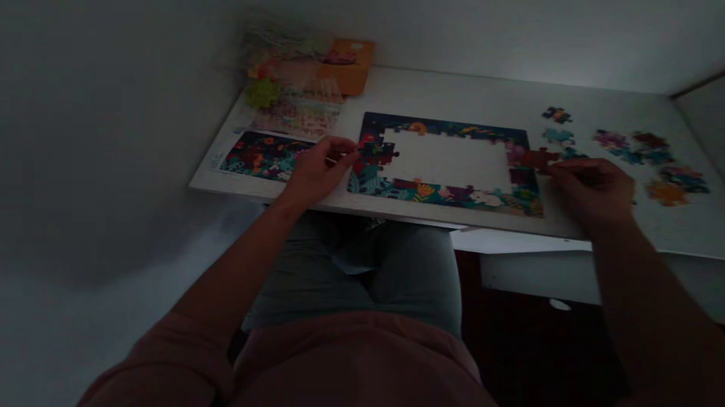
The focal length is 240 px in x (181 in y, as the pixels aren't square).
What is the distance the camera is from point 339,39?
0.434m

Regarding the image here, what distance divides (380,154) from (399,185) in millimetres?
79

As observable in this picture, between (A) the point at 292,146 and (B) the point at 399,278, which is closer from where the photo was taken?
(A) the point at 292,146

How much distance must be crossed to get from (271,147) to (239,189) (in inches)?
4.39

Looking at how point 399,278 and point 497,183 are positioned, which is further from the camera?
point 399,278

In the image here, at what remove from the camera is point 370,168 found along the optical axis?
40.5 cm

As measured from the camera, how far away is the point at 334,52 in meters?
0.417

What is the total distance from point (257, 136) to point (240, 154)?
56 millimetres

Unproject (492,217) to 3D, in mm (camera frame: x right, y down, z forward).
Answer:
(200, 26, 410)

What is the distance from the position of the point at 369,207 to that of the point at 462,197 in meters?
0.151

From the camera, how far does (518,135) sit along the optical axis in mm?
480

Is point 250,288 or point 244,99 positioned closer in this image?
point 250,288

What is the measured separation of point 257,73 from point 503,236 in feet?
3.632

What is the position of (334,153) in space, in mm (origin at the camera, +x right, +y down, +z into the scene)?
(-44, -102, 361)

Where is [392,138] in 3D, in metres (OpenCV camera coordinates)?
(0.054, -0.159, 0.438)

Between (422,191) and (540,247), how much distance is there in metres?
0.890

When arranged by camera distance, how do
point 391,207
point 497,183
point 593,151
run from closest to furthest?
point 391,207
point 497,183
point 593,151

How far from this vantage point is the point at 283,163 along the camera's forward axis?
1.263 feet

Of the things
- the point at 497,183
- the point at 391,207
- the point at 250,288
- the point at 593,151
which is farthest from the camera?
the point at 593,151

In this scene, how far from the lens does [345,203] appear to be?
378mm

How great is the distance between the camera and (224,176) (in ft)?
1.204

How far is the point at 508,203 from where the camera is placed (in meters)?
0.422

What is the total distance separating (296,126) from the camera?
417 millimetres
